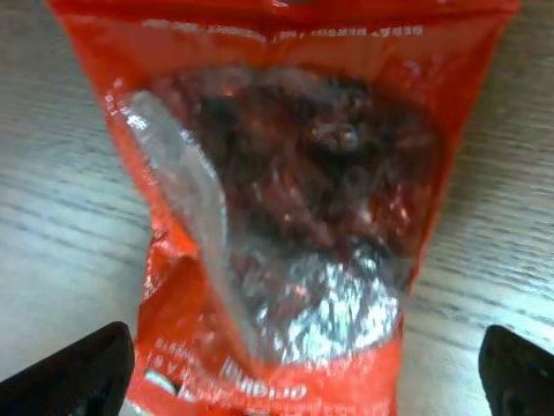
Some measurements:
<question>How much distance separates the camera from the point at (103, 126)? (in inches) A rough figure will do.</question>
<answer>6</answer>
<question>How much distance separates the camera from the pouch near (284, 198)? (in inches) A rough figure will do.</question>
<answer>4</answer>
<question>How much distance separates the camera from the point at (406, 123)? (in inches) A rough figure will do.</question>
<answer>4</answer>
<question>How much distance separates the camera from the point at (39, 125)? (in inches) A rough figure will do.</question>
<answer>6</answer>
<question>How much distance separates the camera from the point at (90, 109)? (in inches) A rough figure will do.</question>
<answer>6</answer>
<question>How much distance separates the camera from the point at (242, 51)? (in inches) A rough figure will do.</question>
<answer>4</answer>
